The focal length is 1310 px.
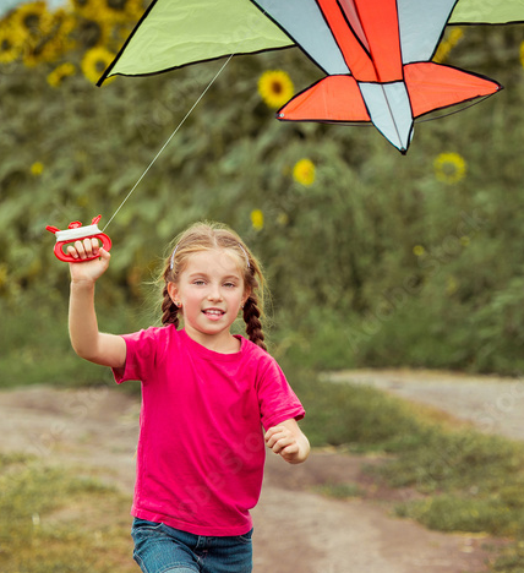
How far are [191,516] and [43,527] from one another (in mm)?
3242

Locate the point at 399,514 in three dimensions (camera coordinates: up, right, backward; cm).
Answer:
(-111, 67, -633)

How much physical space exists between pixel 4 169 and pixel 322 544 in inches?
286

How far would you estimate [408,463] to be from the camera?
7.09m

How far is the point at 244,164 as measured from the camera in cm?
1089

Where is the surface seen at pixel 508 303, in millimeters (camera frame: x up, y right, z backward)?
(-117, 1749, -9253)

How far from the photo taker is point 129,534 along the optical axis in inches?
244

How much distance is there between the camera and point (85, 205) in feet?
39.1

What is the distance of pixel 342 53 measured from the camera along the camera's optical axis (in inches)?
148

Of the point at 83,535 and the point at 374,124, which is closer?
the point at 374,124

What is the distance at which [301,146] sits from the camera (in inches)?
432

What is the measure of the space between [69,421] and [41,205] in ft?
12.7

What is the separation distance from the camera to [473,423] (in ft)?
25.7

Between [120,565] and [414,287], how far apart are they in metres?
5.21

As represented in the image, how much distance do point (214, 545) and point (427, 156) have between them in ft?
26.9

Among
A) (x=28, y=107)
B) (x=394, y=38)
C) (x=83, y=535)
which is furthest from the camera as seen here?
(x=28, y=107)

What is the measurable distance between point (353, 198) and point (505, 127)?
1577 millimetres

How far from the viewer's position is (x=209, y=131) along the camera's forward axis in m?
11.5

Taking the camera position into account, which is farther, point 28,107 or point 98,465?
point 28,107

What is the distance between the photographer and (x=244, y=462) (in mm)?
3144

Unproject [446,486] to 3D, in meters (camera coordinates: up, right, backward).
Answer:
(-1.03, 0.95, -6.76)

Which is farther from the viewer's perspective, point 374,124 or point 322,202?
point 322,202

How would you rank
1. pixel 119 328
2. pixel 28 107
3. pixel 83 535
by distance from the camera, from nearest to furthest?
pixel 83 535 → pixel 119 328 → pixel 28 107
